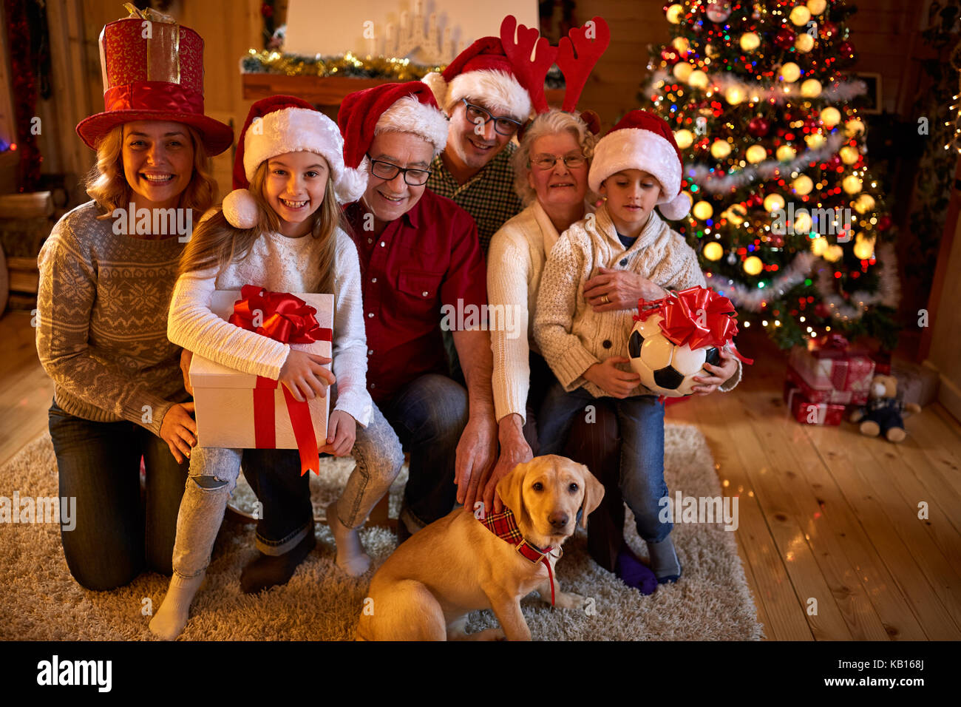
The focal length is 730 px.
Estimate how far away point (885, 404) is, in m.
2.891
